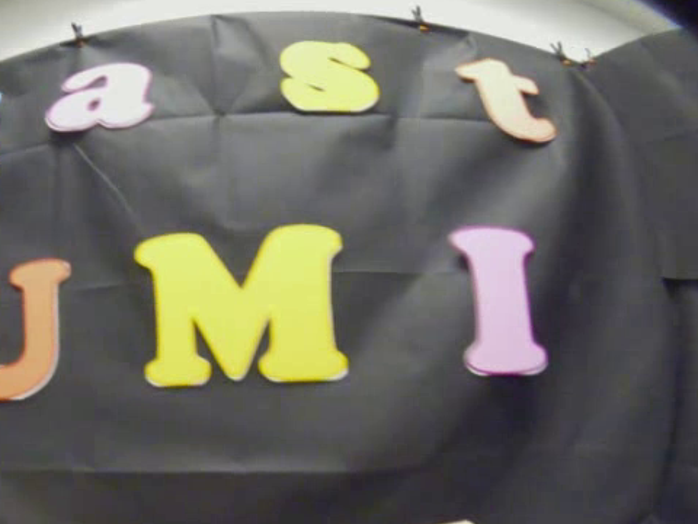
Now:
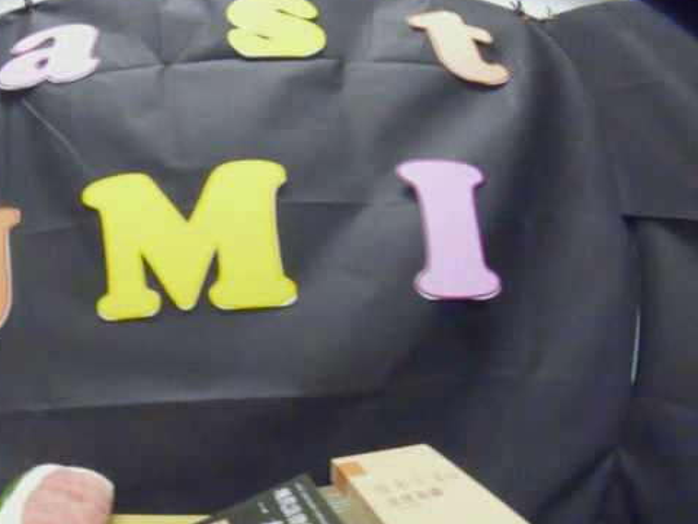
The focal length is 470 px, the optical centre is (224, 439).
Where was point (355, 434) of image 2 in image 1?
[400, 510]
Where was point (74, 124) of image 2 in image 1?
[127, 174]
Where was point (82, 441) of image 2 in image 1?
[125, 508]
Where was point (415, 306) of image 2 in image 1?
[463, 381]
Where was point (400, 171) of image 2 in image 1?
[453, 239]
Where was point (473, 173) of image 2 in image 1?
[524, 242]
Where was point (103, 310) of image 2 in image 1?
[152, 375]
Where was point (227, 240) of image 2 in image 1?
[280, 310]
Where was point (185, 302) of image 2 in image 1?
[235, 371]
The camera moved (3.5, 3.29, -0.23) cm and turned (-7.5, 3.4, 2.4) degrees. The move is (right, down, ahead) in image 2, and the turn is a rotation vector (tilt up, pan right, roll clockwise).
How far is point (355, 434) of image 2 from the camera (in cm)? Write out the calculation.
Match in image 1: (400, 510)
Lens distortion: too large to triangulate
Estimated depth ≈ 84.8 cm
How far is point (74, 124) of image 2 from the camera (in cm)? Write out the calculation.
Match in image 1: (127, 174)
Lens distortion: too large to triangulate
Estimated depth ≈ 65.7 cm
